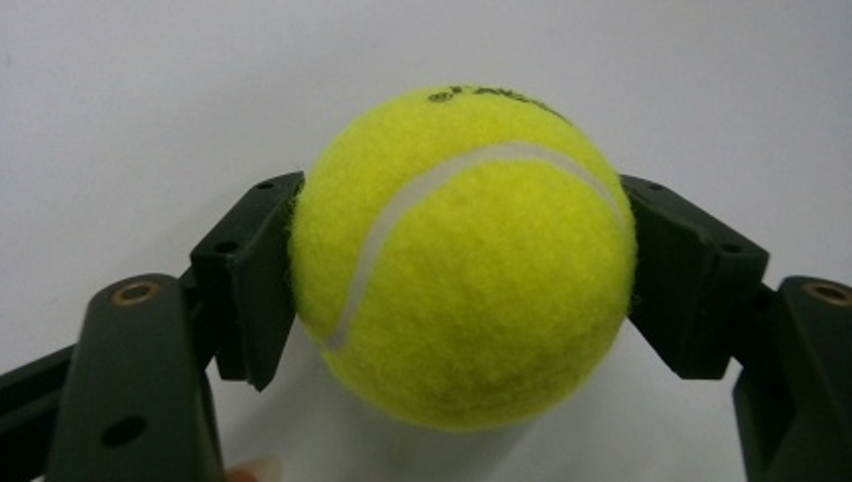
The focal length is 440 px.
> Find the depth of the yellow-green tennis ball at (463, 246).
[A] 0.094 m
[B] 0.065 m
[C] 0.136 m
[B] 0.065 m
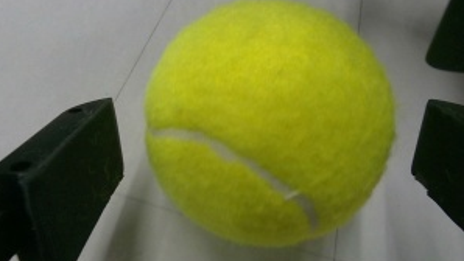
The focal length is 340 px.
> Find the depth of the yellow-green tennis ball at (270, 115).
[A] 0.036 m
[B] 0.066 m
[B] 0.066 m
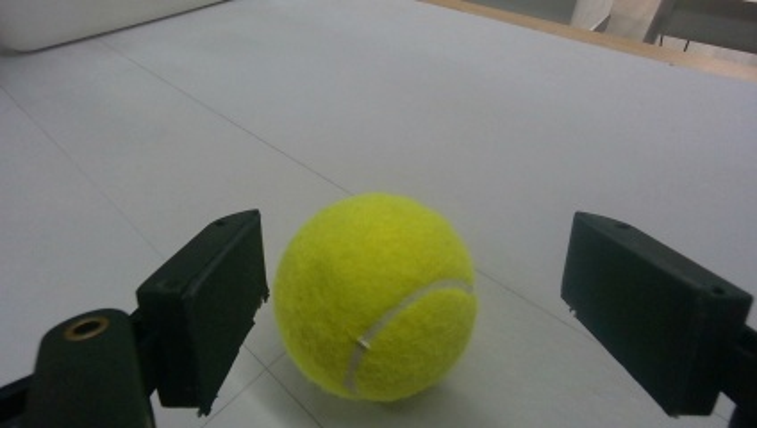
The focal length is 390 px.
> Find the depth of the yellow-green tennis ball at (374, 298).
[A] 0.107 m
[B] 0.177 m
[A] 0.107 m
